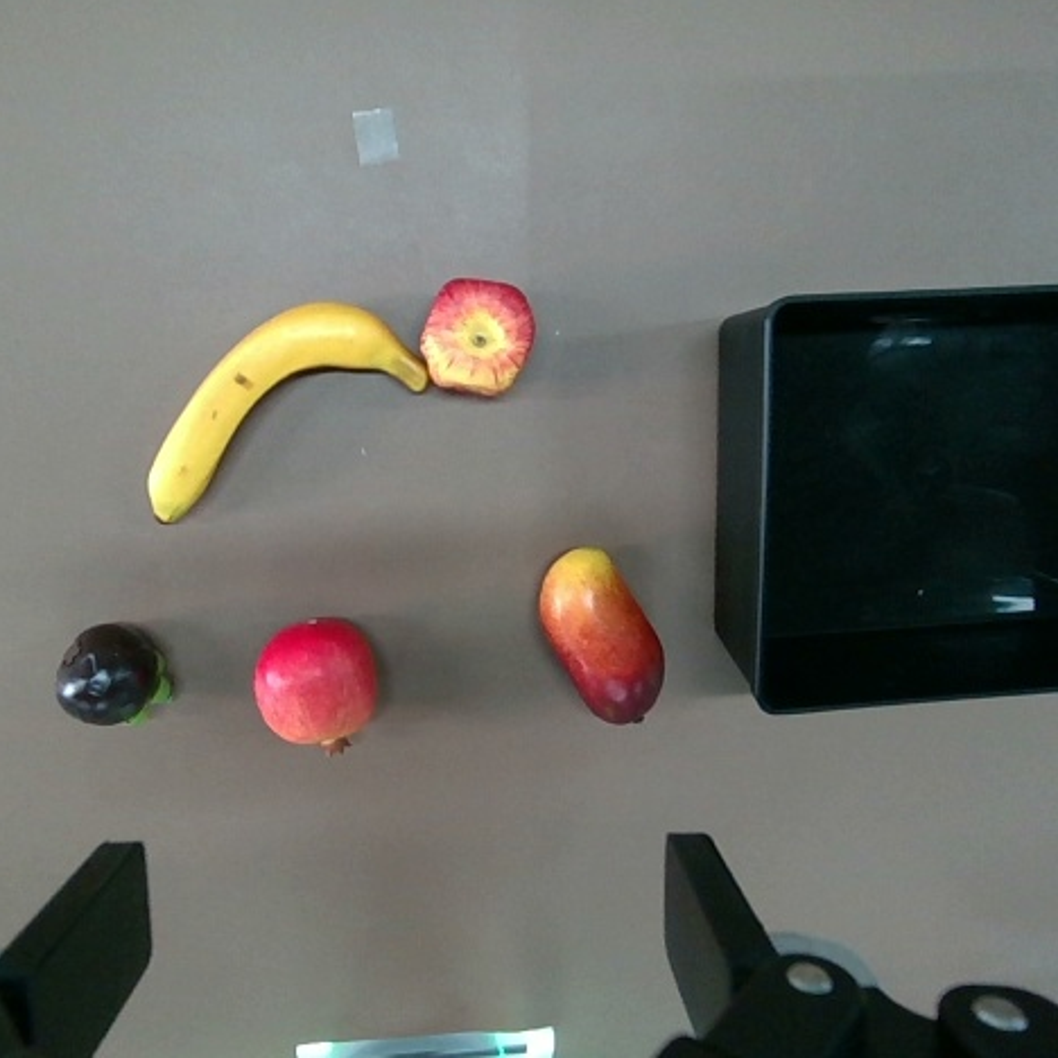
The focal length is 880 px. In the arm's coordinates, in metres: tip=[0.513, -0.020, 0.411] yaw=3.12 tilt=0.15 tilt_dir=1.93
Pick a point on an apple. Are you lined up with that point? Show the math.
Apple: pixel (478, 337)
Going straight down, the gripper lands at: (416, 478)
Error right in the picture ≈ 0.038 m
Error up in the picture ≈ 0.090 m
Picture right, in the arm's axes = (cos(yaw), sin(yaw)) = (cos(3.12), sin(3.12)) = (-1.000, 0.022)
Picture up, in the arm's axes = (-sin(yaw), cos(yaw)) = (-0.022, -1.000)
Move = error right × picture right + error up × picture up = 0.038 × (-1.000, 0.022) + 0.090 × (-0.022, -1.000) = (-0.040, -0.089) m
New position = tip + move = (0.513, -0.020) + (-0.040, -0.089) = (0.473, -0.109) m
Distance to move = √((-0.040)² + (-0.089)²) = 0.098 m
Lined up (within 0.02 m)? 0.098 ≥ 0.02, so no
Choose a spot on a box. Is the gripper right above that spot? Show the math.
Box: pixel (744, 493)
Going straight down, the gripper lands at: (416, 478)
Error right in the picture ≈ 0.192 m
Error up in the picture ≈ -0.003 m
Picture right, in the arm's axes = (cos(yaw), sin(yaw)) = (cos(3.12), sin(3.12)) = (-1.000, 0.022)
Picture up, in the arm's axes = (-sin(yaw), cos(yaw)) = (-0.022, -1.000)
Move = error right × picture right + error up × picture up = 0.192 × (-1.000, 0.022) + (-0.003) × (-0.022, -1.000) = (-0.192, 0.007) m
New position = tip + move = (0.513, -0.020) + (-0.192, 0.007) = (0.321, -0.013) m
Distance to move = √((-0.192)² + 0.007²) = 0.192 m
Lined up (within 0.02 m)? 0.192 ≥ 0.02, so no
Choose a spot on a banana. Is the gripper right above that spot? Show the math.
Banana: pixel (240, 383)
Going straight down, the gripper lands at: (416, 478)
Error right in the picture ≈ -0.099 m
Error up in the picture ≈ 0.067 m
Picture right, in the arm's axes = (cos(yaw), sin(yaw)) = (cos(3.12), sin(3.12)) = (-1.000, 0.022)
Picture up, in the arm's axes = (-sin(yaw), cos(yaw)) = (-0.022, -1.000)
Move = error right × picture right + error up × picture up = -0.099 × (-1.000, 0.022) + 0.067 × (-0.022, -1.000) = (0.098, -0.069) m
New position = tip + move = (0.513, -0.020) + (0.098, -0.069) = (0.611, -0.089) m
Distance to move = √(0.098² + (-0.069)²) = 0.120 m
Lined up (within 0.02 m)? 0.120 ≥ 0.02, so no
